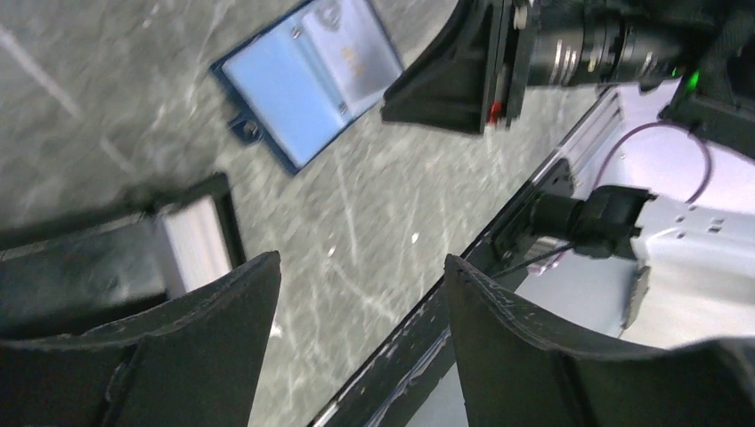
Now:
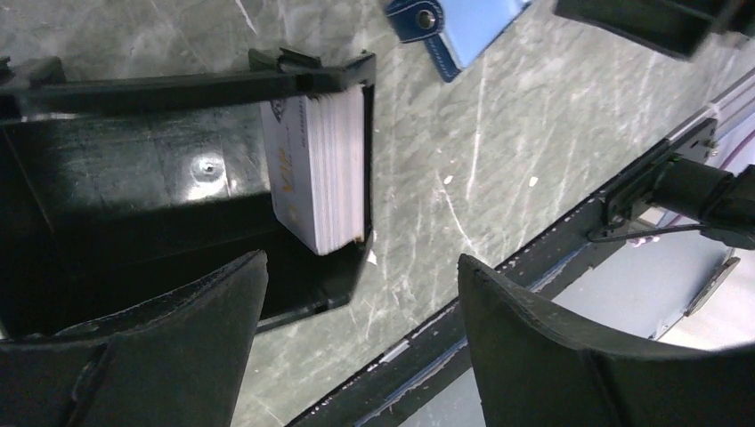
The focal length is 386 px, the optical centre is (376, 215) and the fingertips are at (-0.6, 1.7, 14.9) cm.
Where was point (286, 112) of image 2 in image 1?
[156, 229]
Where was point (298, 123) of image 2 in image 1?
[164, 236]
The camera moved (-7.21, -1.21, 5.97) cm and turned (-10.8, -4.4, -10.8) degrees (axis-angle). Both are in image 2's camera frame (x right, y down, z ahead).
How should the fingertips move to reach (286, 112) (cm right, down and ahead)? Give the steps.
Match in image 1: (156, 229)
Lens distortion: small
Corrected for the turn = (156, 229) rotated by (10.8, 4.4, 10.8) degrees = (198, 119)
Disparity in x = 198 - 286 = -88 px
Pixels from centre = 198 - 376 = -178 px
Depth = (focal length * move right - pixels from centre * move ahead) / disparity = (386 * (-7.21) - (-178) * 5.97) / (-88) = (-2783.06 - (-1062.66)) / (-88) = -1720.4 / (-88) = 19.6 cm
Right of the camera = (x - centre x) * depth / focal length = (286 - 376) * 19.6 / 386 = -4.6 cm
Down from the camera = (y - centre y) * depth / focal length = (112 - 215) * 19.6 / 386 = -5.2 cm
Offset = (right, down, depth) - fingertips = (-4.6, -5.2, 19.6) - (-0.6, 1.7, 14.9) = (-4.0, -6.9, 4.7) cm
If I closed now, would that point be between the fingertips? no
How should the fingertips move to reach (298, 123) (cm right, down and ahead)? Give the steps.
Match in image 1: (164, 236)
Lens distortion: small
Corrected for the turn = (164, 236) rotated by (10.8, 4.4, 10.8) degrees = (204, 127)
Disparity in x = 204 - 298 = -94 px
Pixels from centre = 204 - 376 = -172 px
Depth = (focal length * move right - pixels from centre * move ahead) / disparity = (386 * (-7.21) - (-172) * 5.97) / (-94) = (-2783.06 - (-1026.84)) / (-94) = -1756.22 / (-94) = 18.7 cm
Right of the camera = (x - centre x) * depth / focal length = (298 - 376) * 18.7 / 386 = -3.8 cm
Down from the camera = (y - centre y) * depth / focal length = (123 - 215) * 18.7 / 386 = -4.5 cm
Offset = (right, down, depth) - fingertips = (-3.8, -4.5, 18.7) - (-0.6, 1.7, 14.9) = (-3.2, -6.2, 3.8) cm
If I closed now, would that point be between the fingertips? no
